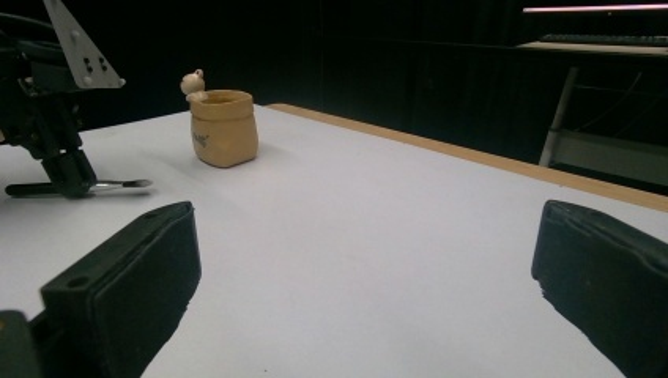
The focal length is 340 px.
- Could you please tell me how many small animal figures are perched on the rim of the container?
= One
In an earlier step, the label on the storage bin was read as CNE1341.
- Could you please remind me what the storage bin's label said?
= CNE1341
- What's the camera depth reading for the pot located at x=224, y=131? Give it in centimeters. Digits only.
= 38.9
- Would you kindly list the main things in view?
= Tan pot, brush, white table, robot arm, gripper jaws, keyboard
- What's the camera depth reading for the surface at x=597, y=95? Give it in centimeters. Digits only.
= 174.0
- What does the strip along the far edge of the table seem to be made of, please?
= Wood
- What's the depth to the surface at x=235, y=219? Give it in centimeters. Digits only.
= 30.8
